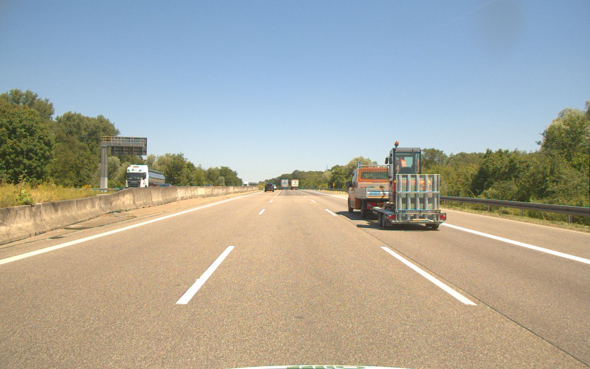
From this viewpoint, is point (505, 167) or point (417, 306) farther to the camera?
point (505, 167)

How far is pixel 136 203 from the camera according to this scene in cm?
2774

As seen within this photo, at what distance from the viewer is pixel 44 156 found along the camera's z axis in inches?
2410

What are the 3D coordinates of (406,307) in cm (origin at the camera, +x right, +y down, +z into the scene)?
(133, 150, 621)

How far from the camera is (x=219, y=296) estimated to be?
6658 mm

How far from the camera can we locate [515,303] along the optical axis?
6.45 meters

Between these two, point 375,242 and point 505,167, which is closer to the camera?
point 375,242

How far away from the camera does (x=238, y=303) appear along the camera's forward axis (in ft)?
20.6

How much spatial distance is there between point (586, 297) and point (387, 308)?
2.96m

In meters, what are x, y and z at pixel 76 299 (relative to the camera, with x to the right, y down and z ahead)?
(-2.89, 1.46, 6.42)

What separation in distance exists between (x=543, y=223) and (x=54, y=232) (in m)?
17.7

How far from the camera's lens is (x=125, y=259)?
9.79 metres

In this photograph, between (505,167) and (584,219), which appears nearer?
(584,219)

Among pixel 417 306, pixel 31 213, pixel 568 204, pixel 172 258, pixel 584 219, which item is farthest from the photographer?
pixel 584 219

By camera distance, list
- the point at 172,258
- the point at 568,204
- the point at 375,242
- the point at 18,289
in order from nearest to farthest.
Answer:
the point at 18,289 < the point at 172,258 < the point at 375,242 < the point at 568,204

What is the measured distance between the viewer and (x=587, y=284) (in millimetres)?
7708

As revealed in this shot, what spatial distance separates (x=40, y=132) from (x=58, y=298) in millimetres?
62787

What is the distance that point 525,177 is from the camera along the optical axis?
29704 millimetres

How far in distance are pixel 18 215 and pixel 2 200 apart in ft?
2.63

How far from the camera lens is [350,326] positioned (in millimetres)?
5312

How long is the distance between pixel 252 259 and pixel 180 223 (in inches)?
380

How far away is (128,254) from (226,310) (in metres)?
5.25

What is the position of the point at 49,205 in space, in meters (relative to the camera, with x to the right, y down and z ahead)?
(-7.91, 0.73, 15.67)
